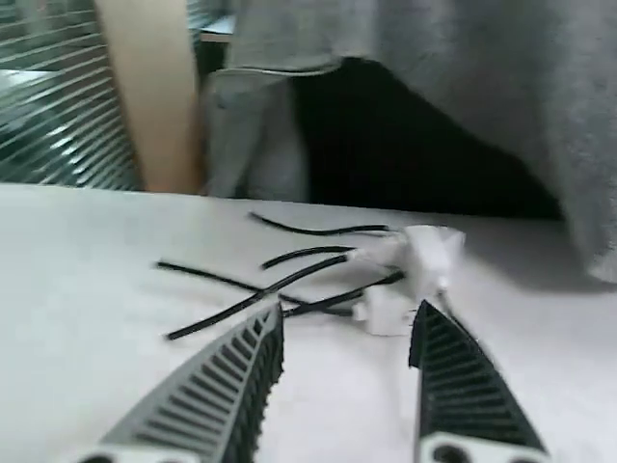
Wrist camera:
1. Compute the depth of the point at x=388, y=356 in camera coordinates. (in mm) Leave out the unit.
268
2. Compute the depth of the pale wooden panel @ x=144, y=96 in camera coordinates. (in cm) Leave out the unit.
103.5
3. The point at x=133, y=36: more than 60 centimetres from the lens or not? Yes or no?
Yes
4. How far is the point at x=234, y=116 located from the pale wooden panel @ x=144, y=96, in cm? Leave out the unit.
75.4
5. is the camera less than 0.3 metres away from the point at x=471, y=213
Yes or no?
No
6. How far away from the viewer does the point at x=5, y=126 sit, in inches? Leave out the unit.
29.1
